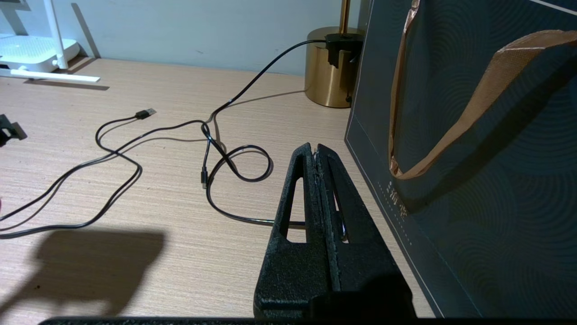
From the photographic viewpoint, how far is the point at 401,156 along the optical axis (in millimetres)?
307

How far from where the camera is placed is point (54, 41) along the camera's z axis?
57.0cm

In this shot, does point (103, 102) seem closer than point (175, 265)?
No

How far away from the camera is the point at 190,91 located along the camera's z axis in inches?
22.24

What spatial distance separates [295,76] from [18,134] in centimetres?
48.6

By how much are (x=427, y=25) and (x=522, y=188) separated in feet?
0.484

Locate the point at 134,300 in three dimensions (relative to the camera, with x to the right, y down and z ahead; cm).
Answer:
(-15.0, 13.3, 28.2)

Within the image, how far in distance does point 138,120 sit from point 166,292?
31.7 centimetres

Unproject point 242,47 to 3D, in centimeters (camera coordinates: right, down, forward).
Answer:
(-9.8, -23.9, 60.3)

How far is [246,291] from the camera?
0.291 m

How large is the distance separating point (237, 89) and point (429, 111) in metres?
0.407

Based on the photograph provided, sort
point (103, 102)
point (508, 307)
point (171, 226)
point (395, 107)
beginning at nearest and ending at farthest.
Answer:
point (508, 307) < point (395, 107) < point (171, 226) < point (103, 102)

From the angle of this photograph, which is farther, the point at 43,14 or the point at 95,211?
the point at 43,14

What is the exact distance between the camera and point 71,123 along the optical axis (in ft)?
1.574

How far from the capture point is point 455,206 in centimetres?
23.9

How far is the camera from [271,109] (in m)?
0.531

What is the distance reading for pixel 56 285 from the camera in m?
0.291

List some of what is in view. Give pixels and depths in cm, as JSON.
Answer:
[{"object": "dark bag", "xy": [473, 181], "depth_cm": 21.6}]
